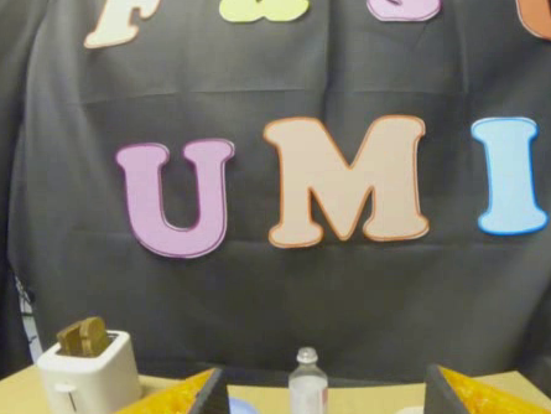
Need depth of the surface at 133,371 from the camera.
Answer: About 0.684 meters.
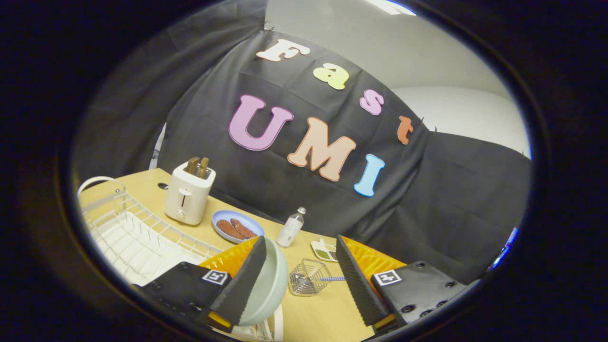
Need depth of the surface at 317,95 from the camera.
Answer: About 0.840 meters.
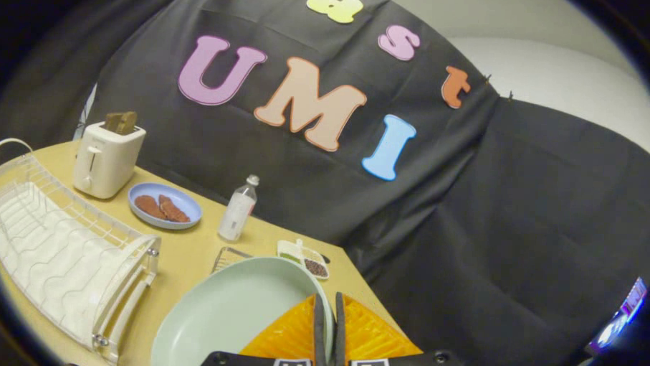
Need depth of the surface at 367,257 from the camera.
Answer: About 1.043 meters.
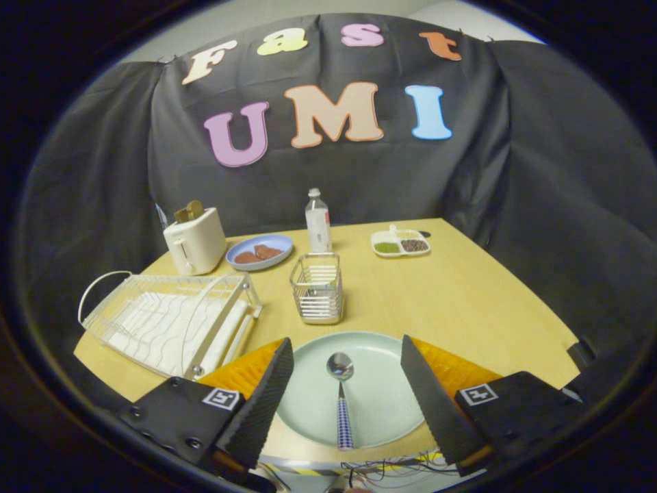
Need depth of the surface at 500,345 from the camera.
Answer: About 0.259 meters.
